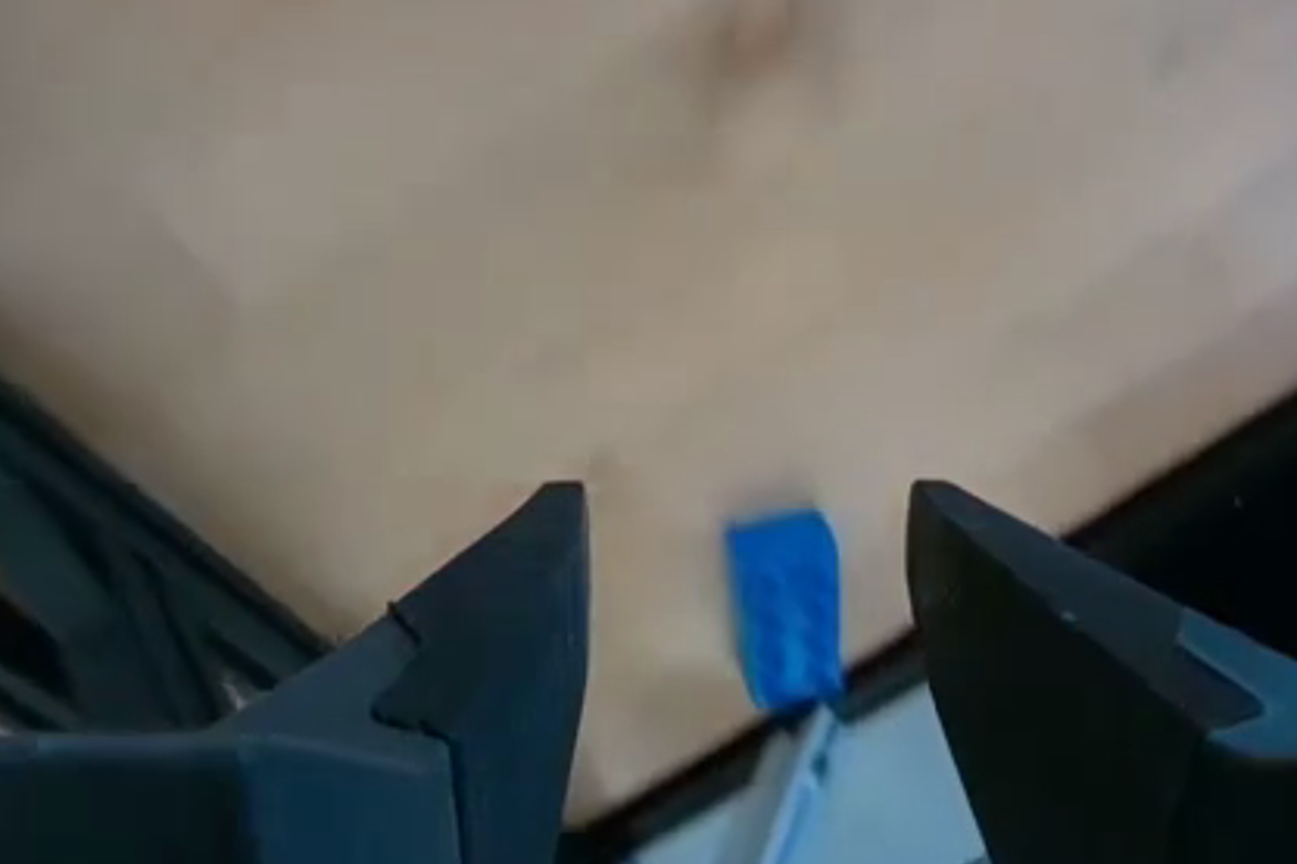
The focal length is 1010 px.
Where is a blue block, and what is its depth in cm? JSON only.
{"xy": [784, 594], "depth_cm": 32.5}
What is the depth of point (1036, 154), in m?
0.283
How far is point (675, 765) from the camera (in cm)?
38.9
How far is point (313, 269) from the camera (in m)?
0.254
